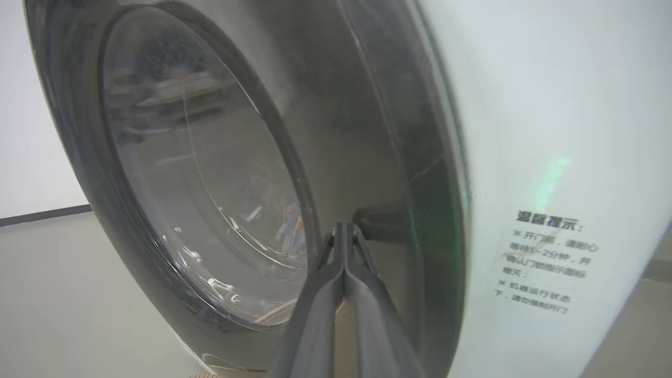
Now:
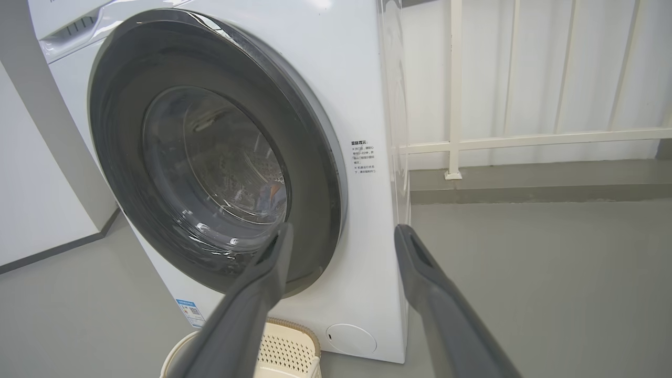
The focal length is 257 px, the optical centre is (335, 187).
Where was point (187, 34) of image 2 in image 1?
out of view
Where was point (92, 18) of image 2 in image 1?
out of view
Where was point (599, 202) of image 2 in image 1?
out of view
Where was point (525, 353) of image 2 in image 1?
out of view
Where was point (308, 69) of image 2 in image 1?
out of view
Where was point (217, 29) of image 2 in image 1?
out of view
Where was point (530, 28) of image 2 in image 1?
out of view
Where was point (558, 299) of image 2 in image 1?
out of view
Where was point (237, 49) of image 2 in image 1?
out of view
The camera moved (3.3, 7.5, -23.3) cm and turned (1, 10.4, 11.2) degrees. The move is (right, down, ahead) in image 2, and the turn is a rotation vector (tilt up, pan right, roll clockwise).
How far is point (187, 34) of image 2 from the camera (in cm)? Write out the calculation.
Match in image 1: out of view, so can't triangulate
Estimated depth ≈ 29.2 cm
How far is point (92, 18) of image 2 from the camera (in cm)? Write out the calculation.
Match in image 1: out of view, so can't triangulate
Estimated depth ≈ 36.0 cm
